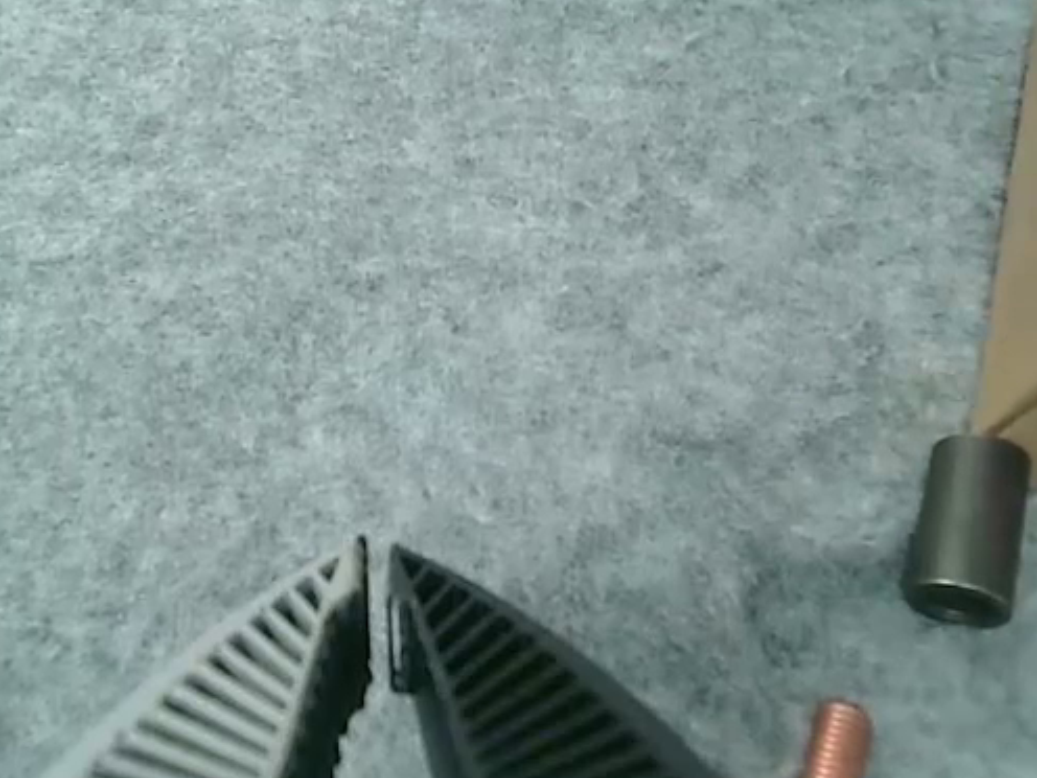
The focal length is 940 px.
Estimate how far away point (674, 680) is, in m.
0.178
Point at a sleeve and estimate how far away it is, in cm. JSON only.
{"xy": [969, 528], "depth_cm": 17.7}
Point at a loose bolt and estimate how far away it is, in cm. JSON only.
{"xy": [833, 776], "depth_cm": 16.2}
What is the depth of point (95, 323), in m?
0.212
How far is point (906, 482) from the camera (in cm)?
19.5
